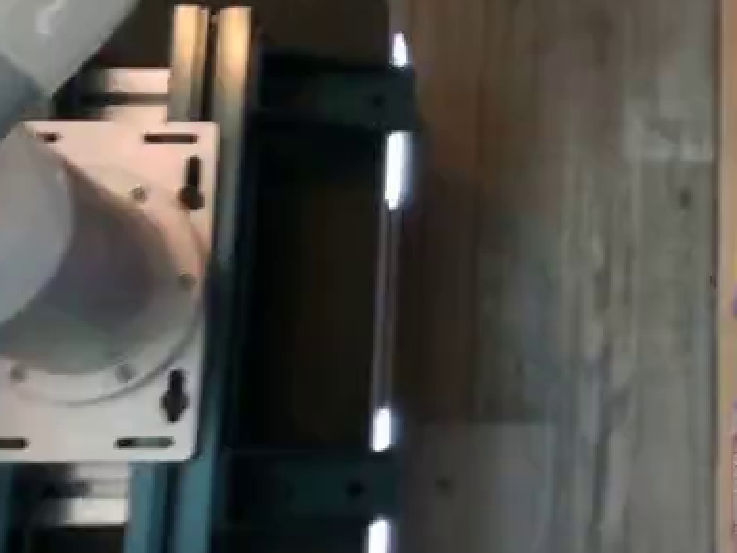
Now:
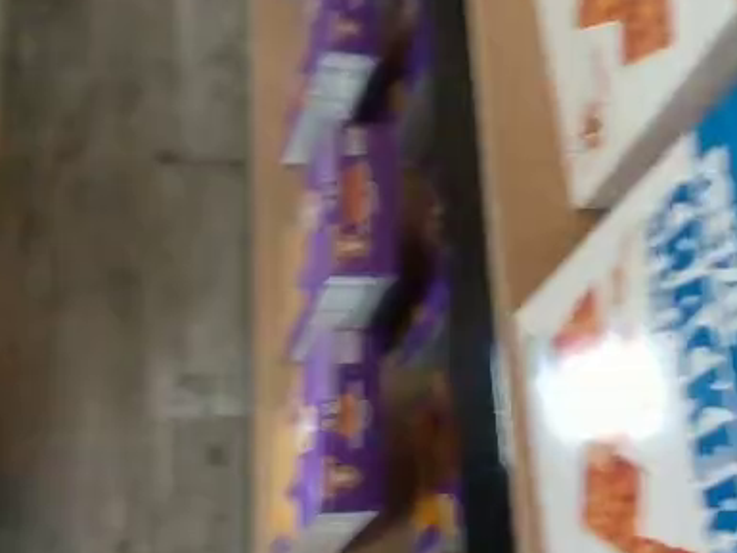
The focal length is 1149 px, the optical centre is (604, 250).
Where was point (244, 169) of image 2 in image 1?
out of view
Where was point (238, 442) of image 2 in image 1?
[705, 188]
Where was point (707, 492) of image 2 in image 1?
out of view
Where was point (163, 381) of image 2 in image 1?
[635, 124]
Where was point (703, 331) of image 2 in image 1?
out of view
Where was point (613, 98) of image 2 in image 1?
out of view
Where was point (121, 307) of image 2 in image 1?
[598, 50]
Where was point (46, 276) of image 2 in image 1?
[533, 19]
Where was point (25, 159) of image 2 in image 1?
out of view
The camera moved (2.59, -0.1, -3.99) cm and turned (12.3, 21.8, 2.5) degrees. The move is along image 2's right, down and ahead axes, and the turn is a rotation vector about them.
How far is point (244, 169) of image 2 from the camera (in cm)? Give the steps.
Same point in image 1: out of view, so can't triangulate
Depth by eye ≈ 119.6 cm
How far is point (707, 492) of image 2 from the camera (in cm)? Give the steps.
Same point in image 1: out of view, so can't triangulate
Depth by eye ≈ 28.1 cm
